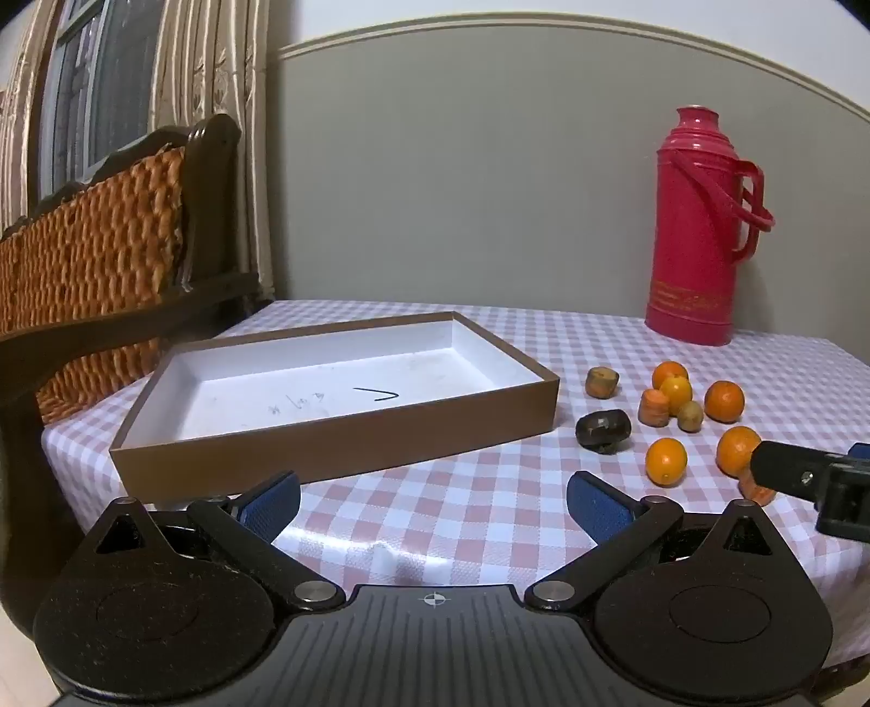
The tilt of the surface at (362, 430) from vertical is 1°.
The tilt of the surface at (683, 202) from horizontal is 87°.
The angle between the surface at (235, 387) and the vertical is 88°.
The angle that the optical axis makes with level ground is 20°.
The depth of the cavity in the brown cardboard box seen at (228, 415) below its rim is 1.7 inches.
